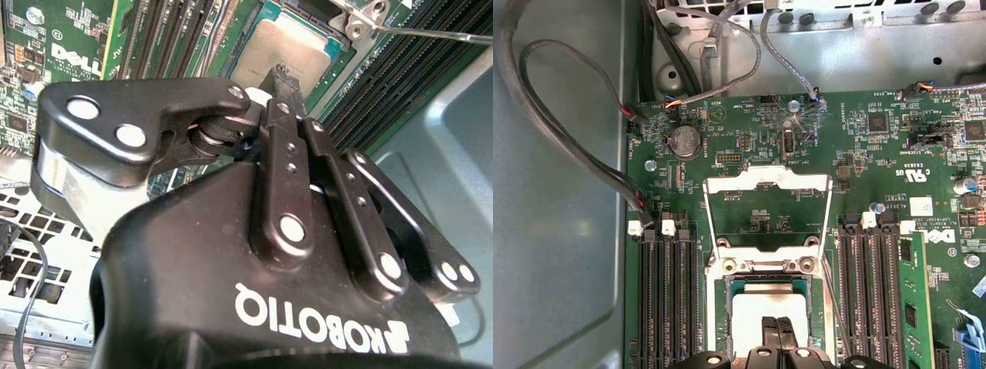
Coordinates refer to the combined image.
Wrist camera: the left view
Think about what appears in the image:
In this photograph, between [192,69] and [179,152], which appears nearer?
[179,152]

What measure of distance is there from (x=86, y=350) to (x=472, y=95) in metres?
0.346

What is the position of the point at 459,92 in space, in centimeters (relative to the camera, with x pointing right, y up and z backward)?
(12.0, 5.2, -17.0)

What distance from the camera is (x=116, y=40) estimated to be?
13.6cm

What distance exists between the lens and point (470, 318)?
12.5 centimetres

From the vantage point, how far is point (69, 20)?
0.152 meters

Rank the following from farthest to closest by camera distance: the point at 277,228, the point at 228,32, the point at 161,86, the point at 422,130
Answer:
the point at 422,130
the point at 228,32
the point at 161,86
the point at 277,228

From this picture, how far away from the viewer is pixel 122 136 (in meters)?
0.066

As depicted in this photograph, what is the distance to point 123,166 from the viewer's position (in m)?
0.064

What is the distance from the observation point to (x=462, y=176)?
0.150 m

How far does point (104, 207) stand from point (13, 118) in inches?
7.13

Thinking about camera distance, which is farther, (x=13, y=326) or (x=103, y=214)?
(x=13, y=326)

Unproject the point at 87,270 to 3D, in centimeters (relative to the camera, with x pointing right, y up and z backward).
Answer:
(-12.7, -7.0, -24.5)

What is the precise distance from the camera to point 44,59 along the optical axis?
0.547 feet

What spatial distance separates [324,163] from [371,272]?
39mm

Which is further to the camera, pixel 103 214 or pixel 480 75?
pixel 480 75

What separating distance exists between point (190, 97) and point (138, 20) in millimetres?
88

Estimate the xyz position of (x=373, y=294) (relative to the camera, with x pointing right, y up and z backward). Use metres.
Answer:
(0.027, -0.024, -0.065)

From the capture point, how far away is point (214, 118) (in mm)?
98

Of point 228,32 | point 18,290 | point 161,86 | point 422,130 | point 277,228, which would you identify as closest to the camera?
point 277,228

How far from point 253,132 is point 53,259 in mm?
220

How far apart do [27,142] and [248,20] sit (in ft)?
0.562

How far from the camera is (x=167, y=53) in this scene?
0.160 m
